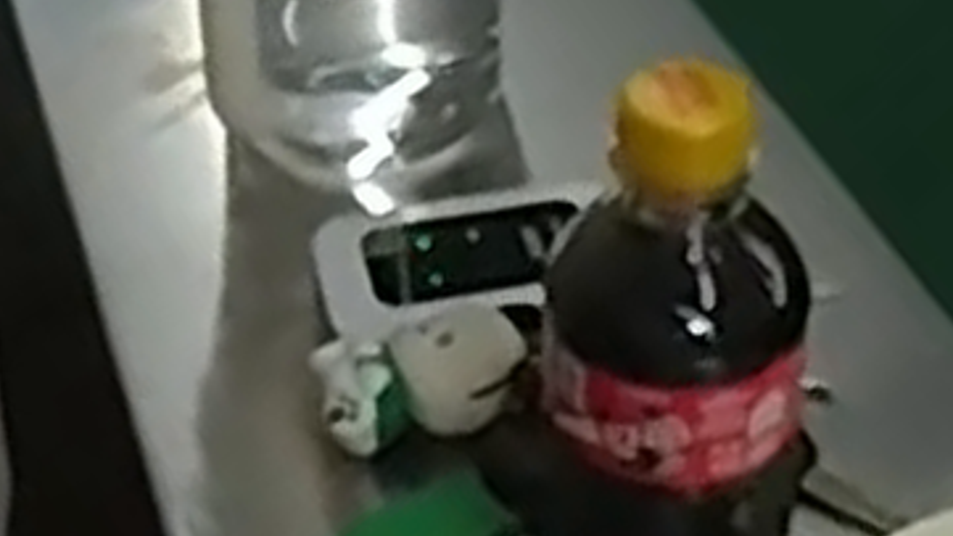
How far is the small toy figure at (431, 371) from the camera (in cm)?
57.4
